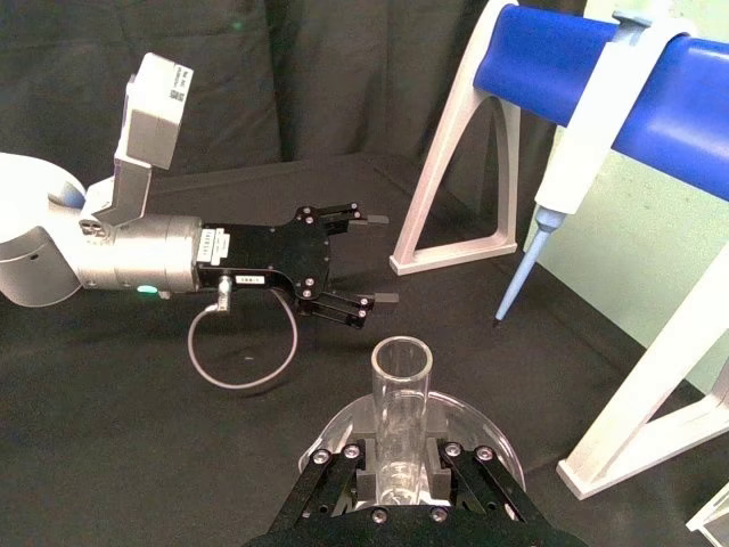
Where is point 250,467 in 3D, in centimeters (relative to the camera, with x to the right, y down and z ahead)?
(-8.1, 13.9, 32.0)

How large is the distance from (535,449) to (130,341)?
0.364 meters

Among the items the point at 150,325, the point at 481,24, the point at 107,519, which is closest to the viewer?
the point at 107,519

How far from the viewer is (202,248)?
0.326m

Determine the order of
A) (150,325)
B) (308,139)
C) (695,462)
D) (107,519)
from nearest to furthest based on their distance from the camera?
(107,519) < (695,462) < (150,325) < (308,139)

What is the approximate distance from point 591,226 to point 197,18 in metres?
0.715

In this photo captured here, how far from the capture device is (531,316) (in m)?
0.472

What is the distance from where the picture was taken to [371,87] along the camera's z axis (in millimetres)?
735

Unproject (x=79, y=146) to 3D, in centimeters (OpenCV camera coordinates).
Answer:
(-41.0, -18.5, 64.2)

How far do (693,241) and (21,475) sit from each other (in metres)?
0.818

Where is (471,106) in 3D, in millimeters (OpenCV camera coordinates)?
(102, -159, 423)

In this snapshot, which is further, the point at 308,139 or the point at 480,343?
the point at 308,139

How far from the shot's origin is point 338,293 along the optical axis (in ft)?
1.098

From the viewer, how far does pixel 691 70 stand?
0.820 ft

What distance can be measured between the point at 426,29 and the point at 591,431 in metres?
0.630

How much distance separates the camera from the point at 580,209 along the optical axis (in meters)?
0.819

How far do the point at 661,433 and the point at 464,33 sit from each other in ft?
2.052

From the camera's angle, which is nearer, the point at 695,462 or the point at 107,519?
the point at 107,519

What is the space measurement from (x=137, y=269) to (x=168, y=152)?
0.115 metres

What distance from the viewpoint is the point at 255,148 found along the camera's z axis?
724mm

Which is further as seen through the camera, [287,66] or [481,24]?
[287,66]

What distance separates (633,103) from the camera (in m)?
0.266

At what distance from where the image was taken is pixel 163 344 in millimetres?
411
